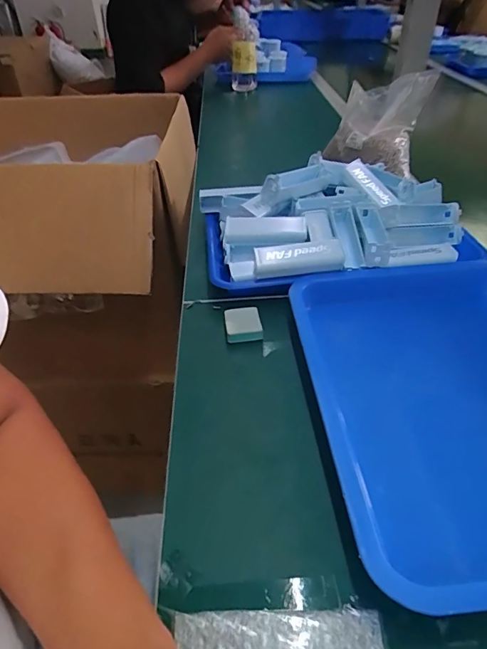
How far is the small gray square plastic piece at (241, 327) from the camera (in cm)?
46.9
